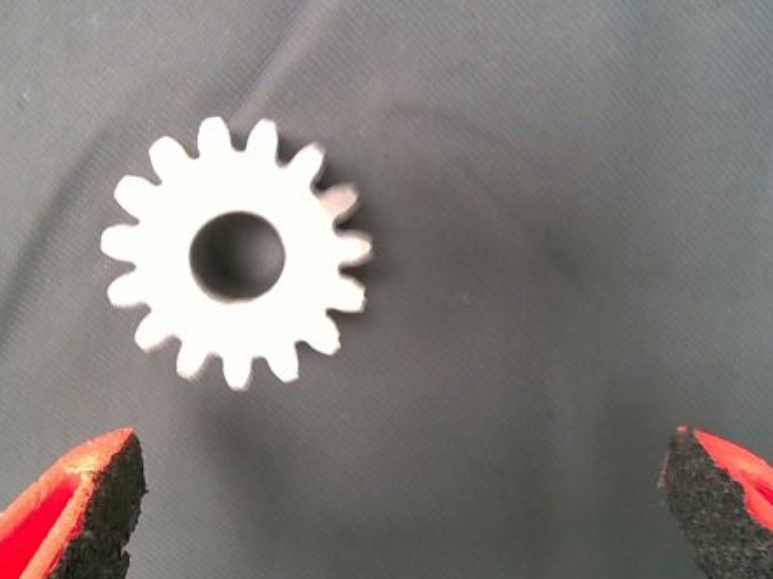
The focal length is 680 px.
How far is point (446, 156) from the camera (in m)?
0.126
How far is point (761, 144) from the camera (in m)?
0.129
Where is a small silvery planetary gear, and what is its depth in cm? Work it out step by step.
Location: (214, 184)
Opposite edges: (101, 245), (361, 262)
Size in pixels = √((361 − 101)² + (262 − 245)²) = 261 px
Physical size ≈ 4.0 cm
Depth = focal length × physical size / size in pixels = 680 × 4.0 / 261 = 10.4 cm
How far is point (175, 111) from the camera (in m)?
0.122
